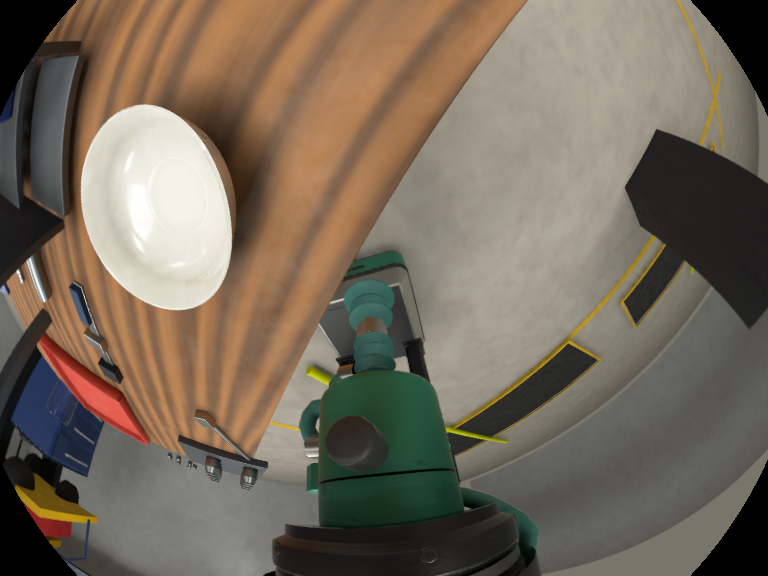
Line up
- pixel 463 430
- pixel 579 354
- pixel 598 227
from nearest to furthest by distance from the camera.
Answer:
pixel 598 227 → pixel 579 354 → pixel 463 430

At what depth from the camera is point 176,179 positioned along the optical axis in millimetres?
142

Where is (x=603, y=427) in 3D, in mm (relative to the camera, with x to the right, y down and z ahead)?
(6234, 3962, 4477)

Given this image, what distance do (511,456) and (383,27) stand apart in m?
8.089

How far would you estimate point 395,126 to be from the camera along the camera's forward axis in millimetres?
152

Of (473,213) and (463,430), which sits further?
(463,430)

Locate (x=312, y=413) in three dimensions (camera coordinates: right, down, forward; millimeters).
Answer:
(-26, 45, 81)

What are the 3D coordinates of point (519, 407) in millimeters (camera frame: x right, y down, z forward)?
(1738, 1532, 2681)

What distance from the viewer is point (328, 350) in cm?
159.2

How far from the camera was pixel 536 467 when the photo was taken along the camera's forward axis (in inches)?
225.17

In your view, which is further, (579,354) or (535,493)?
(535,493)

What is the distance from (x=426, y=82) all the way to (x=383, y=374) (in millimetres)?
181

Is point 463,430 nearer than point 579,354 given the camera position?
No

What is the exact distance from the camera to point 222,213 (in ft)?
0.526

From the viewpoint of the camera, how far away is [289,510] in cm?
428.5

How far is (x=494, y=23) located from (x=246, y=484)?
1093 mm

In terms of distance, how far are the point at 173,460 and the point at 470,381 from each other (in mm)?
6905

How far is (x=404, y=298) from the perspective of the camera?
105.4 centimetres

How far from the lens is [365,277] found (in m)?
1.037

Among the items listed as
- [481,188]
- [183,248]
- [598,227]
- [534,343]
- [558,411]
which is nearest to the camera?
[183,248]

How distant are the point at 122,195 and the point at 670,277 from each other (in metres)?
3.979

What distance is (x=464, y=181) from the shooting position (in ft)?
3.319

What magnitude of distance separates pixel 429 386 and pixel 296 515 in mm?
7379
